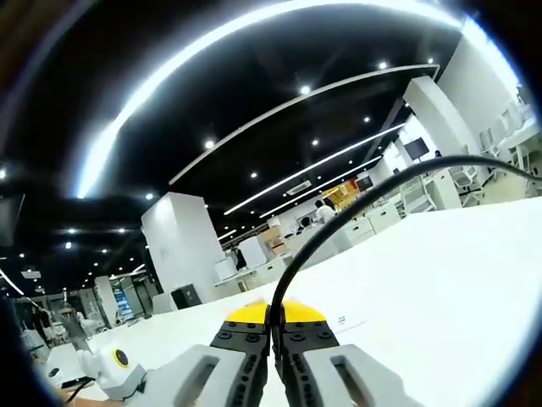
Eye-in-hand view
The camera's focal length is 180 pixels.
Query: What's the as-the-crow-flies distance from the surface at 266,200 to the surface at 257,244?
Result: around 9.6 ft
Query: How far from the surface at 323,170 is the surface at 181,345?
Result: around 16.9 ft
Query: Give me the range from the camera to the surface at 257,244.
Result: around 7.7 ft
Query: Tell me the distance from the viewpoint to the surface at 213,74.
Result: around 4.9 ft
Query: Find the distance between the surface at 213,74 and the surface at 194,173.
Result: around 7.0 ft
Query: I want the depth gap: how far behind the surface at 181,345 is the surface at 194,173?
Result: around 9.4 ft
